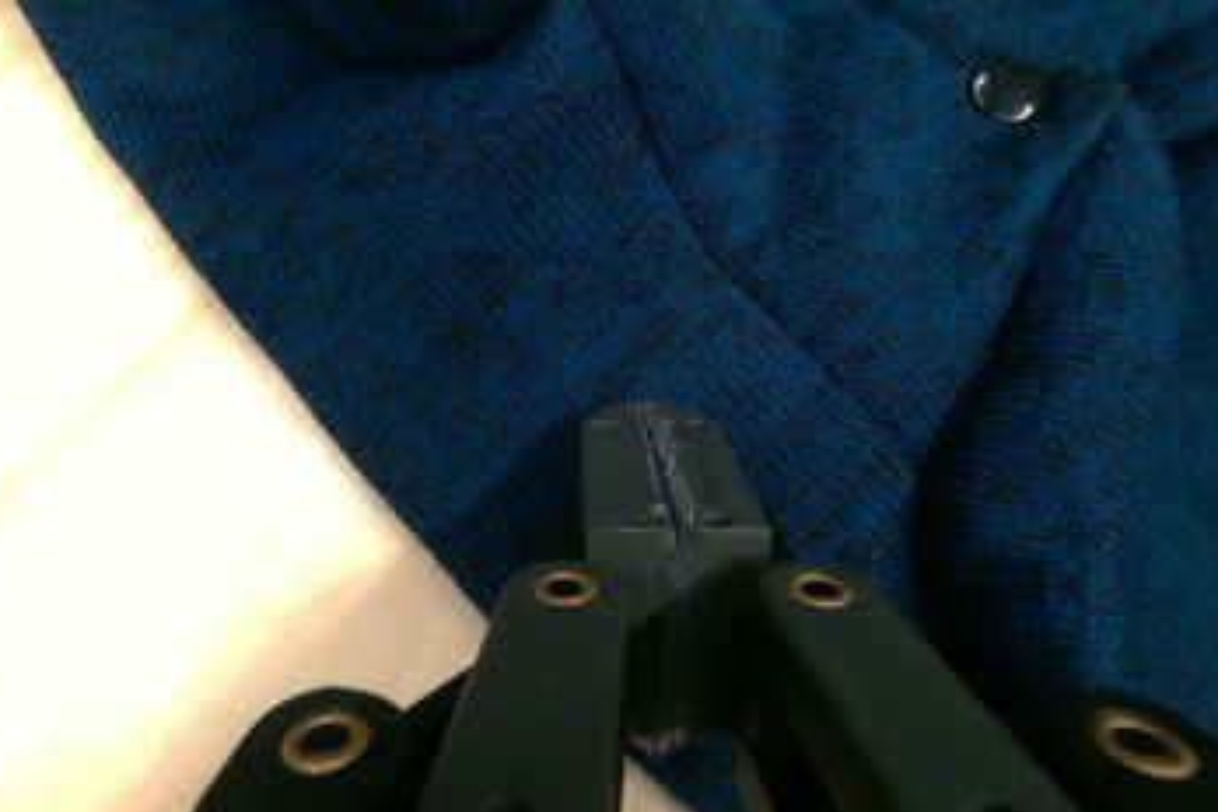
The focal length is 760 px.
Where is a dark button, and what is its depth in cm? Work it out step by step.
Position in the image: (1006, 89)
Opposite edges: (974, 91), (1044, 91)
Span in pixels = 1044 - 974 = 70 px
Real span: about 1.3 cm
Distance from the camera = focal length * real span / span in pixels = 760 * 1.3 / 70 = 14.1 cm
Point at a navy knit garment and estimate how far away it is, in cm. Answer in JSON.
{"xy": [533, 211], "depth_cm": 12.3}
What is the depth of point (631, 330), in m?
0.120
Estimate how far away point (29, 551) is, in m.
0.105
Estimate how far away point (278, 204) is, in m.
0.122
